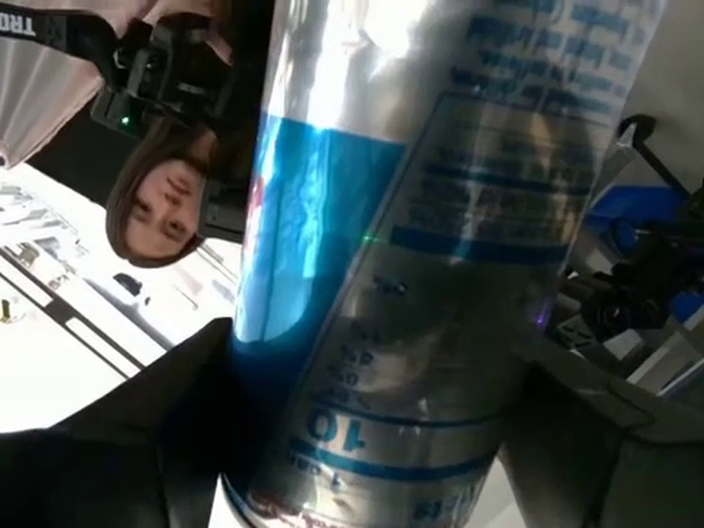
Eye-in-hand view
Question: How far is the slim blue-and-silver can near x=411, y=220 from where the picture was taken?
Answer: The camera is 6.7 cm from the slim blue-and-silver can near x=411, y=220.

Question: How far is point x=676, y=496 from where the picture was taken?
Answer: The camera is 6.2 cm from point x=676, y=496.

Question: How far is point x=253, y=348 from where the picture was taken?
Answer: The camera is 7.9 cm from point x=253, y=348.

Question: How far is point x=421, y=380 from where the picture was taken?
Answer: The camera is 7.2 cm from point x=421, y=380.

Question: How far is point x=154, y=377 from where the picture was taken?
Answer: The camera is 7.1 cm from point x=154, y=377.

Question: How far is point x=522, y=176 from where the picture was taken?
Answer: The camera is 6.8 cm from point x=522, y=176.

